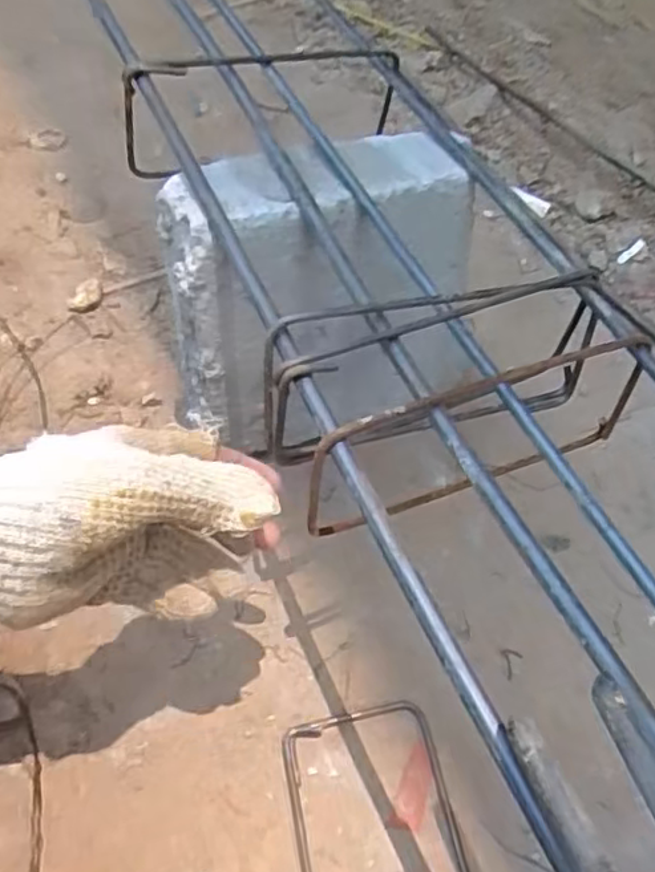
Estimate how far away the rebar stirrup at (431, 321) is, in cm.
43.8
